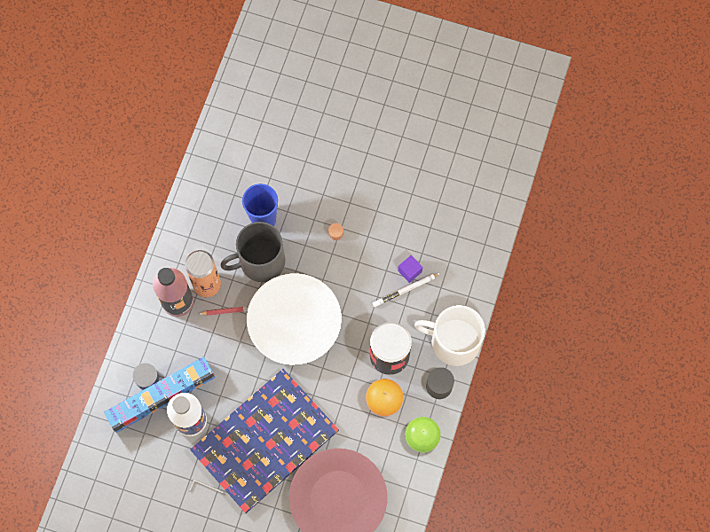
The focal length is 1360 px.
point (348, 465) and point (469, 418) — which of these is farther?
point (469, 418)

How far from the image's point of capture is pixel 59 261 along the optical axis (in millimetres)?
3230

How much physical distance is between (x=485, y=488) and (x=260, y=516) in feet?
2.545

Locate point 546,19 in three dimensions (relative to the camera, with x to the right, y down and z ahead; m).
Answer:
(0.480, -0.619, 3.419)

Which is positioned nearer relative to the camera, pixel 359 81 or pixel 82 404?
pixel 359 81

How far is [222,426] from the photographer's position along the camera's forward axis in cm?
248.6

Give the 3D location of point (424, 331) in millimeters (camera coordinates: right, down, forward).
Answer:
(129, 121, 2523)

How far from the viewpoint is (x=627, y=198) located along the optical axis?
3277 millimetres

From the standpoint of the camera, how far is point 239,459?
8.096 feet

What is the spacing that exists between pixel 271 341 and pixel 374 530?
1.307 ft

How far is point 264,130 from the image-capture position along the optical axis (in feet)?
8.775

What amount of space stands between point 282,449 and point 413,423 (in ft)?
0.796

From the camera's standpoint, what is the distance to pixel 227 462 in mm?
2466

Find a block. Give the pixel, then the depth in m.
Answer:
(410, 269), 2.555 m

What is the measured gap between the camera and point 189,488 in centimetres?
246.2

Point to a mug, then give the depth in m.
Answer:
[455,334], 2.547 m

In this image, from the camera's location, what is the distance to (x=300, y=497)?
244.8cm

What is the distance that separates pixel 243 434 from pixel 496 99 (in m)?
0.826

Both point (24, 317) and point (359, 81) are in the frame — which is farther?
point (24, 317)
